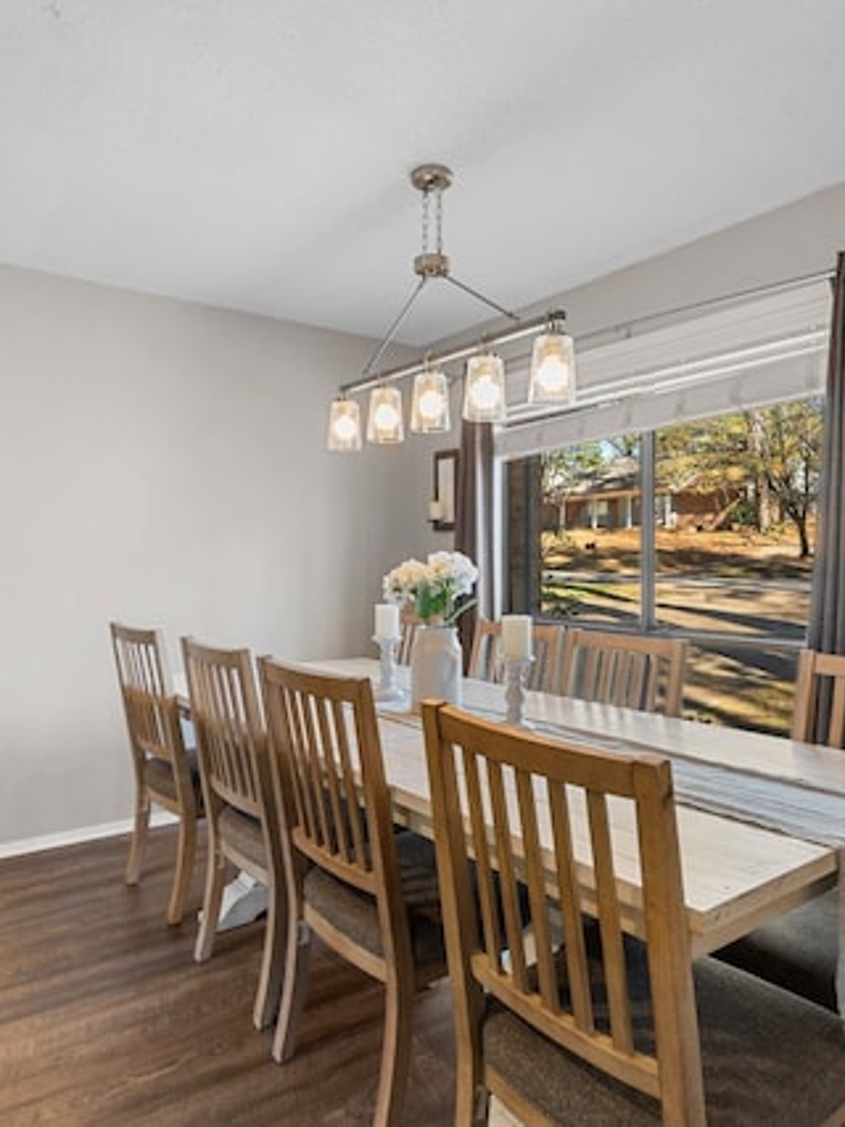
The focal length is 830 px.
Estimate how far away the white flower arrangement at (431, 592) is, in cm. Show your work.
Edges: (383, 584), (477, 584)
Physical size ≈ 28.4 cm
Apparent size = 477 - 383 = 94 px
Distance from the camera = focal length · physical size / apparent size = 830 · 28.4 / 94 = 250.8 cm
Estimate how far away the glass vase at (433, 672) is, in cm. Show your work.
Edges: (436, 623), (436, 702)
Physical size ≈ 23.8 cm
Apparent size = 702 - 623 = 79 px
Distance from the camera = focal length · physical size / apparent size = 830 · 23.8 / 79 = 250.1 cm
